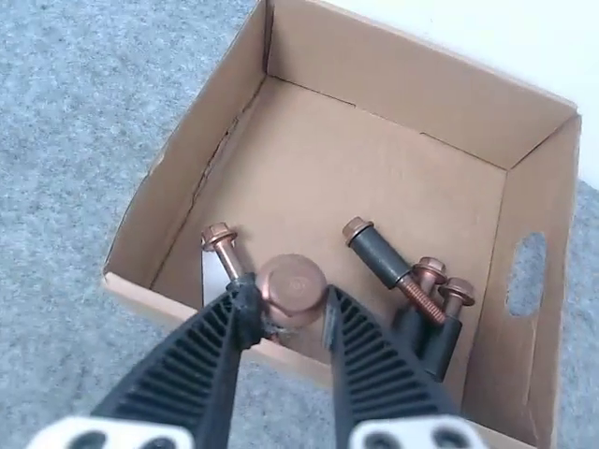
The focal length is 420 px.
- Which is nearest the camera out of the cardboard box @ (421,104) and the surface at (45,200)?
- The surface at (45,200)
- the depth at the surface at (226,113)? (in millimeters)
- 256 millimeters
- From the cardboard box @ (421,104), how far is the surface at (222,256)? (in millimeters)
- 164 millimeters
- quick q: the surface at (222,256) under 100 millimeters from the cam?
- No
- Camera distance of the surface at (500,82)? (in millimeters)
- 250 millimeters
